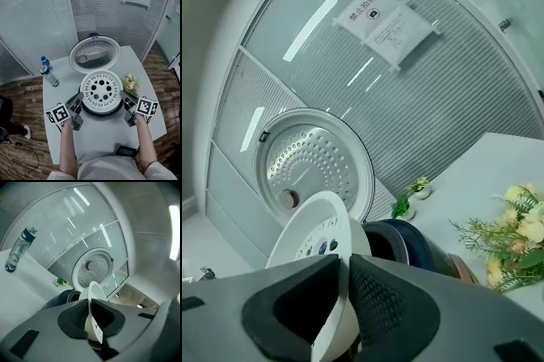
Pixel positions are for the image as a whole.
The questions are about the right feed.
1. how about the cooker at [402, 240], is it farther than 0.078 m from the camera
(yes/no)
Yes.
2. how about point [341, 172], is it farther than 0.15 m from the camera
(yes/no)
Yes.
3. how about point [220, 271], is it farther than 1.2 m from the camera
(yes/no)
Yes.
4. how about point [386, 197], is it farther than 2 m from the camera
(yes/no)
No.
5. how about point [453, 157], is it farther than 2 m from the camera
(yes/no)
No.
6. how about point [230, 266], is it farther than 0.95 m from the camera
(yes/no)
Yes.
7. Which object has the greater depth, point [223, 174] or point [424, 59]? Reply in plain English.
My answer is point [223, 174].
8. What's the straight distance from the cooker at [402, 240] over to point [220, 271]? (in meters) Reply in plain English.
approx 3.688 m
